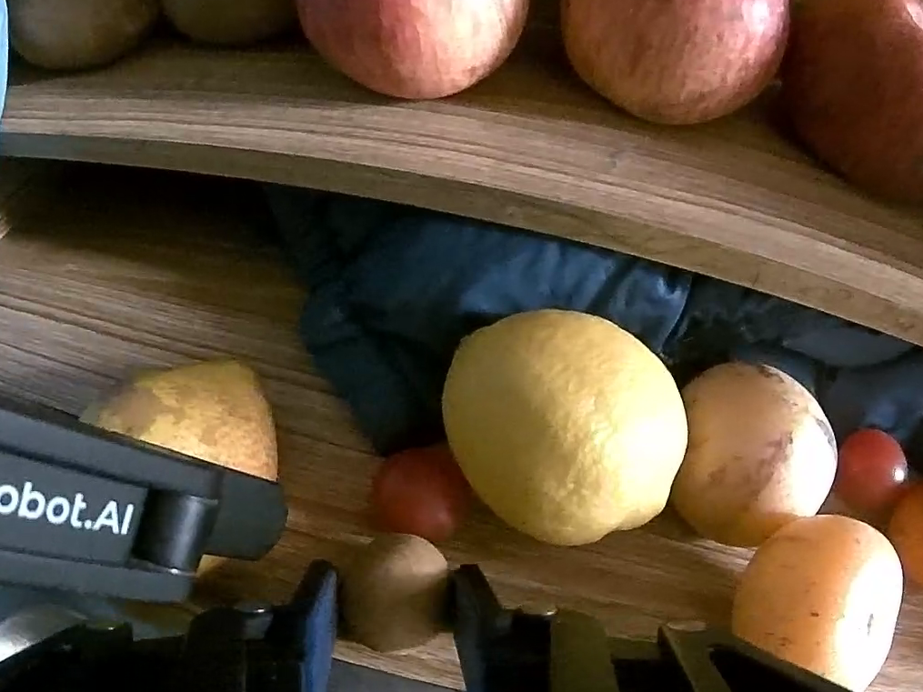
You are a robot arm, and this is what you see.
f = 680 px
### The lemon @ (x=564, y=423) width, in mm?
Maybe 56 mm.

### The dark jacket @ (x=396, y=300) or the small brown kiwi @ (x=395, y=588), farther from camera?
That's the dark jacket.

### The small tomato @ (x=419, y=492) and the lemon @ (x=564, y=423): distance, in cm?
Roughly 4.1 cm in a straight line.

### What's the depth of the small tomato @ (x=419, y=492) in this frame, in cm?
Somewhere near 16.8 cm.

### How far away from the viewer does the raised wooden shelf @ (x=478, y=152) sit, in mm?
Its depth is about 167 mm.

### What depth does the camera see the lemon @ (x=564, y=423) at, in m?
0.146 m, roughly.

